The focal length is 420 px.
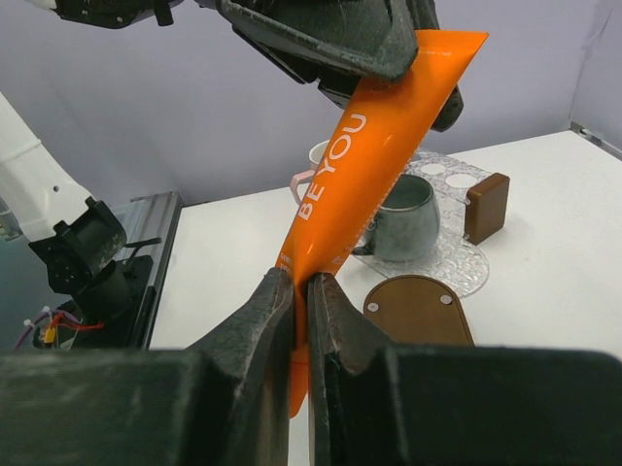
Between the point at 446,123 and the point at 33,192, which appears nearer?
the point at 446,123

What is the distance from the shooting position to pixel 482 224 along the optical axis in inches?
20.67

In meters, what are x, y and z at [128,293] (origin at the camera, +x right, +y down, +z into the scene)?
(-0.233, 0.078, 0.534)

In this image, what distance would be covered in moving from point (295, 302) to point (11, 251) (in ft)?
2.534

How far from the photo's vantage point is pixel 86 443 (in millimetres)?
29

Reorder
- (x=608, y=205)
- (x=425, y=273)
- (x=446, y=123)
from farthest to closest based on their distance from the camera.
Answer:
(x=608, y=205), (x=425, y=273), (x=446, y=123)

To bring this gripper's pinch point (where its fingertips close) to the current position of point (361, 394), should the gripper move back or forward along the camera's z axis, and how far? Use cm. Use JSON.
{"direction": "back", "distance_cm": 10.5}

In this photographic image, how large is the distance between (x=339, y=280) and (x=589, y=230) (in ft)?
1.054

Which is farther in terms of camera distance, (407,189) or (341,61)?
(407,189)

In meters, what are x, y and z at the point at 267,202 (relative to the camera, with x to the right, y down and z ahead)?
(-0.073, -0.052, 0.710)

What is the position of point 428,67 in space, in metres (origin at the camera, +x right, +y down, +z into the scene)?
(0.038, -0.053, 0.134)

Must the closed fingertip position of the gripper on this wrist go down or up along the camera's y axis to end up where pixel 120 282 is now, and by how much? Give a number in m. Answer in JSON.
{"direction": "down", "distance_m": 0.044}

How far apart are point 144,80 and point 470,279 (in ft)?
1.852

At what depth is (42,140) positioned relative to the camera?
0.696m

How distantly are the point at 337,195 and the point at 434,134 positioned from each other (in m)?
0.694

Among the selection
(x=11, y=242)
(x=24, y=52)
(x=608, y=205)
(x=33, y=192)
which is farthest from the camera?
(x=11, y=242)

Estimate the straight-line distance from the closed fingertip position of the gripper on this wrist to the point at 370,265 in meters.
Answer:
0.393

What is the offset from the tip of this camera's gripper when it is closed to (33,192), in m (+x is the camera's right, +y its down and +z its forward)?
(-0.274, -0.058, 0.265)

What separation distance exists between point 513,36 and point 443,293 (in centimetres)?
48.9

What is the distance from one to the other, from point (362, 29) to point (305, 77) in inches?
2.67

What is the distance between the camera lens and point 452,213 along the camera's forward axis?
56.2 cm

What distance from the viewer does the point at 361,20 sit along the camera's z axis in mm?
135

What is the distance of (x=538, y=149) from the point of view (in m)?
0.701

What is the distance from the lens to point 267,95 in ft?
2.275

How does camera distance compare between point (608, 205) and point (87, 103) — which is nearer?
point (608, 205)

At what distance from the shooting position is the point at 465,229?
53.9cm

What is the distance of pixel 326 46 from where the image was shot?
0.460 ft
